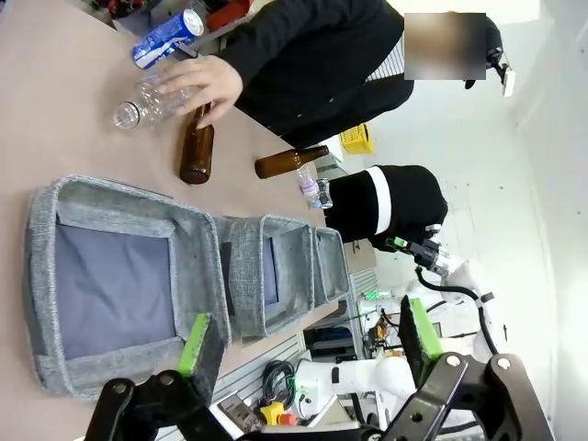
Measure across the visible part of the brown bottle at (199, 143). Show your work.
Real size ≈ 5.2 cm
Opposite edges: (183, 142), (212, 144)
Size in the image = √((212 − 183)² + (144 − 142)²) = 29 px
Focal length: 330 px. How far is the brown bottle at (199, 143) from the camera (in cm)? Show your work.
Distance from the camera = focal length × real size ÷ size in the image = 330 × 5.2 ÷ 29 = 59.2 cm
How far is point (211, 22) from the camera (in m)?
1.893
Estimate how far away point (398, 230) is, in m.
1.648
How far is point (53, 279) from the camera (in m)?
0.237
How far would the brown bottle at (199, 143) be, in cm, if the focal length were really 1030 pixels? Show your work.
Distance from the camera = focal length × real size ÷ size in the image = 1030 × 5.2 ÷ 29 = 184.7 cm
